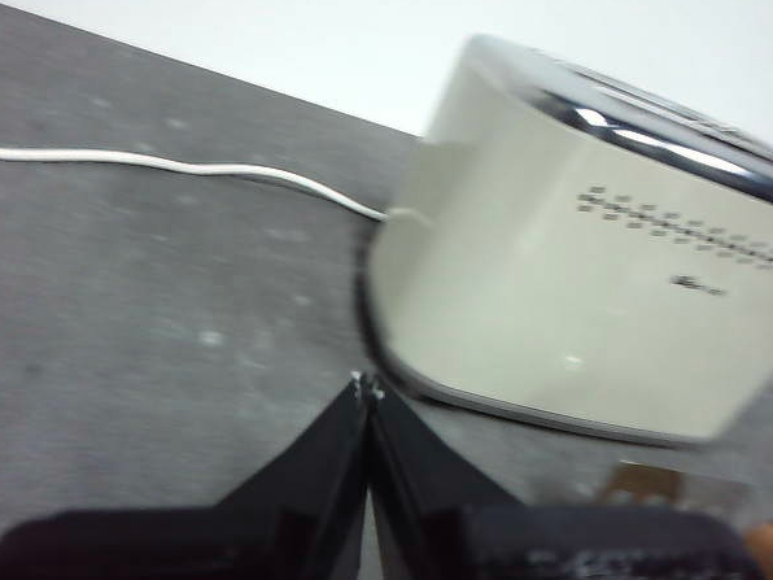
Straight-line range from the fingertips to the toaster at 566,262: 17.2 centimeters.
Straight-line range from the fingertips to the rack at 669,487: 19.6 centimeters.
